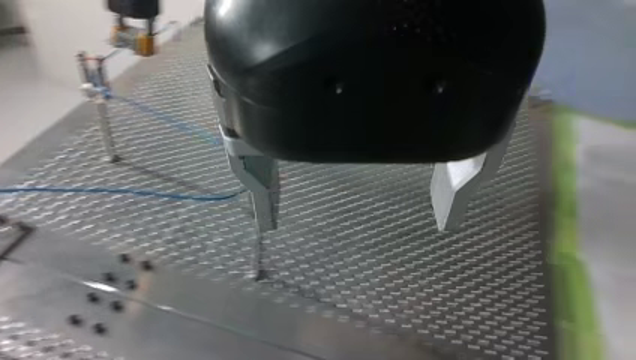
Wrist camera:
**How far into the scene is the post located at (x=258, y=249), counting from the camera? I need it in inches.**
Approx. 21.1in.

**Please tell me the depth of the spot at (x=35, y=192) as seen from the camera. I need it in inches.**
Approx. 24.3in.

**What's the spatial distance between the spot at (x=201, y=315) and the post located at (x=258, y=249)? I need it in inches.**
Approx. 3.8in.

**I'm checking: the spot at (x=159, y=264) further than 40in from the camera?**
No.

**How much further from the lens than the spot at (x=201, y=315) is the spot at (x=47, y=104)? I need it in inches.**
Approx. 54.7in.

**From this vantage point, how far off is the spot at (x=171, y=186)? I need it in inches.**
Approx. 25.8in.

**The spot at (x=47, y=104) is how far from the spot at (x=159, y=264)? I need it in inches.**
Approx. 67.4in.

